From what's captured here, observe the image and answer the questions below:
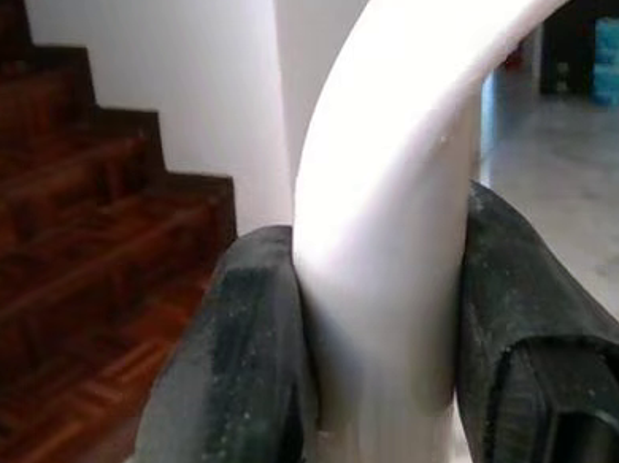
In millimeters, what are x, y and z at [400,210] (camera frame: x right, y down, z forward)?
(9, -2, 67)

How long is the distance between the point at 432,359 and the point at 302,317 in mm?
16

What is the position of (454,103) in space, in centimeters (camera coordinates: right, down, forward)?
(1.4, -1.3, 6.3)

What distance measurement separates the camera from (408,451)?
0.084m

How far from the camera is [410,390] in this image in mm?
78

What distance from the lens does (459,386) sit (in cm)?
7.9

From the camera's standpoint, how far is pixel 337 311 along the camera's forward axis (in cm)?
7.4

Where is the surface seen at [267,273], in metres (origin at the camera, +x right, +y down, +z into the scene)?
(-0.005, 0.005, 0.079)

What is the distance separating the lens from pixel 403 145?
6.5cm

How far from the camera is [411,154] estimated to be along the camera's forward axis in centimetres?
6.5

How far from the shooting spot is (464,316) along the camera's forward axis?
74 mm

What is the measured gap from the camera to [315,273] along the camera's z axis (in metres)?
0.074

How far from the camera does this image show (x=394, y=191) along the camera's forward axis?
6.6cm
